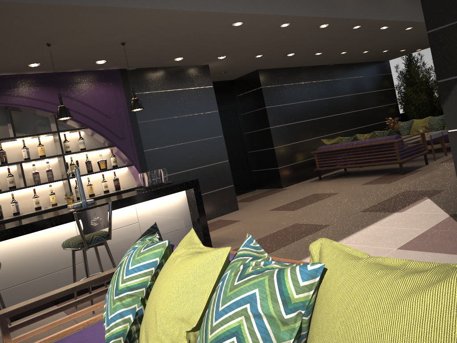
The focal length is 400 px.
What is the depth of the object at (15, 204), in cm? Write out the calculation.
Edges: (12, 193), (16, 215)
True size ≈ 29.4 cm
Size in pixels = √((16 - 12)² + (215 - 193)²) = 22 px
Depth = focal length × true size / size in pixels = 400 × 29.4 / 22 = 534.5 cm
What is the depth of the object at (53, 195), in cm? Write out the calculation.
Edges: (50, 184), (54, 206)
True size ≈ 30.8 cm
Size in pixels = √((54 - 50)² + (206 - 184)²) = 22 px
Depth = focal length × true size / size in pixels = 400 × 30.8 / 22 = 560.0 cm
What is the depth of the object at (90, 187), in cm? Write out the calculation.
Edges: (88, 176), (92, 197)
True size ≈ 30.4 cm
Size in pixels = √((92 - 88)² + (197 - 176)²) = 21 px
Depth = focal length × true size / size in pixels = 400 × 30.4 / 21 = 579.0 cm
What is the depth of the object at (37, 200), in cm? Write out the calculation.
Edges: (34, 188), (38, 209)
True size ≈ 29.6 cm
Size in pixels = √((38 - 34)² + (209 - 188)²) = 21 px
Depth = focal length × true size / size in pixels = 400 × 29.6 / 21 = 563.8 cm
